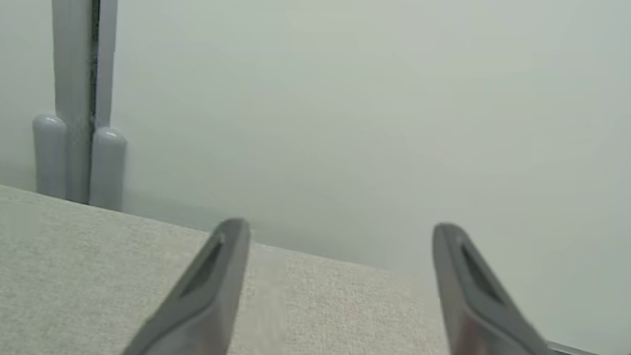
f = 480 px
[request] depth of the spot at x=228, y=58
Give it in cm.
[reply] 54.2
[request] depth of the spot at x=280, y=19
Give it in cm.
[reply] 51.4
[request] depth of the spot at x=222, y=98
Give it in cm.
[reply] 57.3
[request] depth of the spot at x=566, y=170
Give it in cm.
[reply] 60.5
[request] depth of the spot at x=234, y=140
Give it in cm.
[reply] 60.9
[request] depth of the spot at x=585, y=323
Give it in cm.
[reply] 78.3
